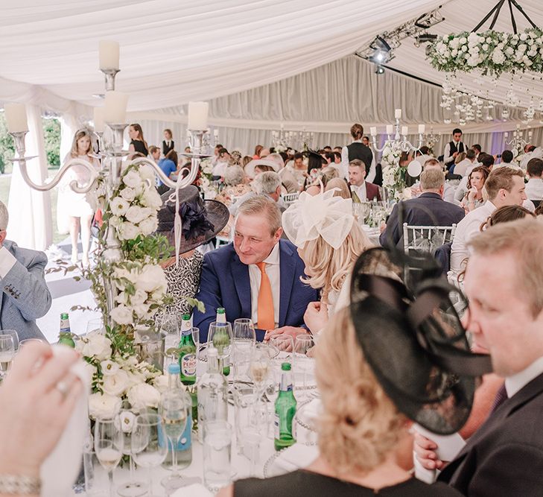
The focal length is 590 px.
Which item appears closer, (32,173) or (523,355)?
(523,355)

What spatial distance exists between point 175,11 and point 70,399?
4086mm

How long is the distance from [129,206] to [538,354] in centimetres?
115

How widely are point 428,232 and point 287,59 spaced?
431cm

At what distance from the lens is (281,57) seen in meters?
7.87

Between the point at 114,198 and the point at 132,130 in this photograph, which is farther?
the point at 132,130

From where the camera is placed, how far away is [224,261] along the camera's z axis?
2.98 meters

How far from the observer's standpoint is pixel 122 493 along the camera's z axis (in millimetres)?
1529

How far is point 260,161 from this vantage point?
8180mm

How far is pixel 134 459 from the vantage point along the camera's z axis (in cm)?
149

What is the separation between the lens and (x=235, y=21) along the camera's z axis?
5.07m

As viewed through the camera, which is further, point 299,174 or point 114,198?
point 299,174

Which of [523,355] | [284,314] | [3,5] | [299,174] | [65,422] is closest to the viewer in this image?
[65,422]

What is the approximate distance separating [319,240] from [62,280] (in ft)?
15.2

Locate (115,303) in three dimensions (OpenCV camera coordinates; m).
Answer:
(-0.47, 0.17, 1.79)

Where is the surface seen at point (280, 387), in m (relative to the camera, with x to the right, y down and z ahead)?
(0.03, 0.44, 1.87)

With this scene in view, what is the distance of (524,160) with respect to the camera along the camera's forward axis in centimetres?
1099

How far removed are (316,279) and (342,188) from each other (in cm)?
243

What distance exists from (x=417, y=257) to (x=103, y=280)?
1.02m

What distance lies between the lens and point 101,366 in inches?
65.8

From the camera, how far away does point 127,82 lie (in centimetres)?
738

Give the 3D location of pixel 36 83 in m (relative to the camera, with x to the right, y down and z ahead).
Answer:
(-2.75, -1.93, 6.92)

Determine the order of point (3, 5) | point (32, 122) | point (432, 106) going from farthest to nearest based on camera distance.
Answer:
point (432, 106) > point (32, 122) > point (3, 5)
